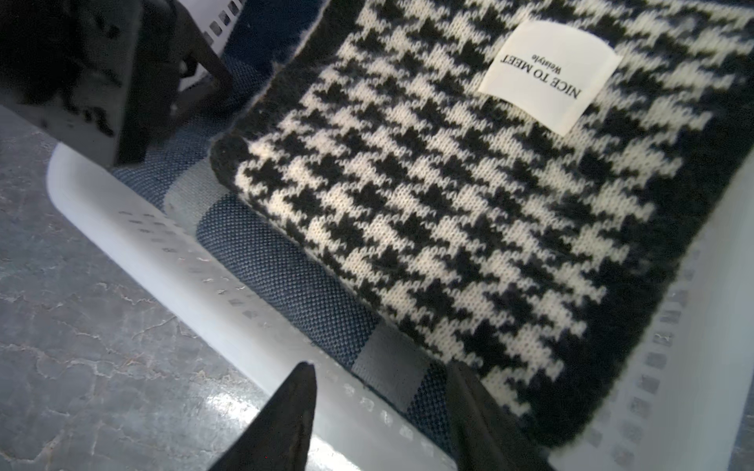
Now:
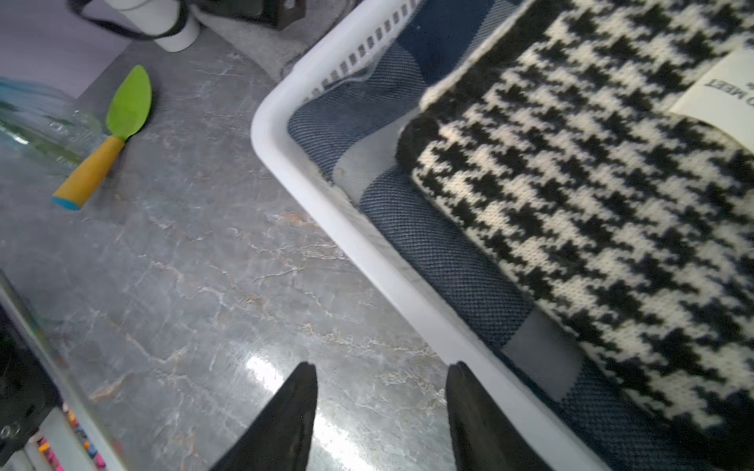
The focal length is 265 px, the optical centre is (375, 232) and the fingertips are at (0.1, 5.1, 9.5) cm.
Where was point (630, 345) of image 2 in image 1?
[447, 346]
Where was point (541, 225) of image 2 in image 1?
[361, 235]
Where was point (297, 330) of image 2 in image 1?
[189, 380]
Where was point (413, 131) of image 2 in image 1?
[220, 154]
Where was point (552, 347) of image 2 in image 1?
[398, 358]
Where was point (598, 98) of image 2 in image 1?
[413, 87]
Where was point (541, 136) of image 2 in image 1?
[359, 136]
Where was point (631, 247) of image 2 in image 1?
[447, 243]
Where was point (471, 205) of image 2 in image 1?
[296, 224]
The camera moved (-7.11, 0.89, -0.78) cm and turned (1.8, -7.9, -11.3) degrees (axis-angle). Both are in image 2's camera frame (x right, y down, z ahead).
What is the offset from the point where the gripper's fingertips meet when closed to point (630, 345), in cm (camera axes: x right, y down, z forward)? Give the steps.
In image 1: (447, 346)
Lens distortion: small
With the camera's turn undone = (447, 346) rotated by (-1.8, 7.9, 11.3) degrees = (463, 378)
Shift in x = 463 − 630 = -167 px
Pixels from centre = 463 − 375 = 88 px
Depth = (focal length × move right − pixels from centre × move ahead) / shift = (265 × (-7.11) − 88 × (-0.78)) / (-167) = (-1884.15 − (-68.64)) / (-167) = -1815.51 / (-167) = 10.9 cm
Right of the camera ≈ 10.5 cm
Down from the camera ≈ 4.3 cm
From the fingertips = (right, down, depth) − fingertips = (10.5, 4.3, 10.9) − (0.1, 5.1, 9.5) = (10.4, -0.8, 1.4) cm
Between the fingers? no
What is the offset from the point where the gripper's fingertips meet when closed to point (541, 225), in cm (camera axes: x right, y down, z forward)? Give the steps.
In image 1: (361, 235)
Lens distortion: small
With the camera's turn undone = (361, 235) rotated by (-1.8, 7.9, 11.3) degrees = (396, 244)
Shift in x = 396 − 541 = -145 px
Pixels from centre = 396 − 375 = 21 px
Depth = (focal length × move right − pixels from centre × move ahead) / shift = (265 × (-7.11) − 21 × (-0.78)) / (-145) = (-1884.15 − (-16.38)) / (-145) = -1867.77 / (-145) = 12.9 cm
Right of the camera = (x − centre x) × depth / focal length = (541 − 375) × 12.9 / 265 = 8.1 cm
Down from the camera = (y − centre y) × depth / focal length = (225 − 232) × 12.9 / 265 = -0.3 cm
From the fingertips = (right, down, depth) − fingertips = (8.1, -0.3, 12.9) − (0.1, 5.1, 9.5) = (8.0, -5.4, 3.4) cm
Between the fingers? no
